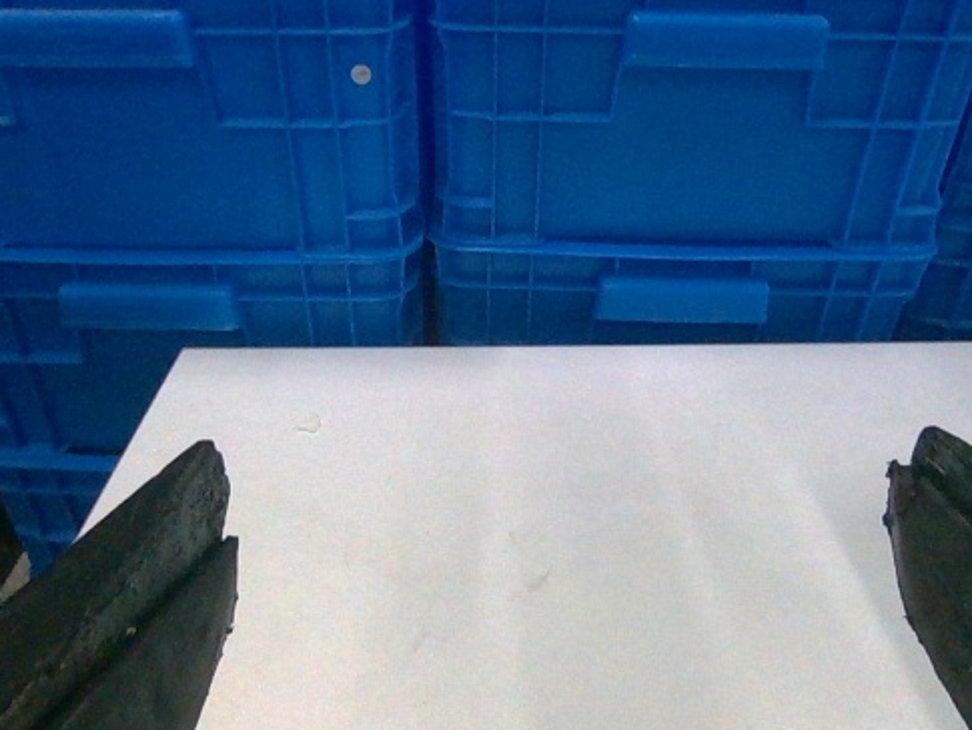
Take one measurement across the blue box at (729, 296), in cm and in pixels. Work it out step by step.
Physical size: about 30.2 cm
Opposite edges: (437, 292), (905, 300)
Size in pixels = sqrt((905 - 437)^2 + (300 - 292)^2) = 468 px
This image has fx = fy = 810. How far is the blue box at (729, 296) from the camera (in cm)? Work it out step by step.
Depth = focal length * physical size / size in pixels = 810 * 30.2 / 468 = 52.3 cm
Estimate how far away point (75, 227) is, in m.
0.47
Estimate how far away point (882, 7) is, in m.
0.42
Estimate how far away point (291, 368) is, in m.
0.48
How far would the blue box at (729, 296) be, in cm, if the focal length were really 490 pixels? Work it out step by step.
Depth = focal length * physical size / size in pixels = 490 * 30.2 / 468 = 31.6 cm
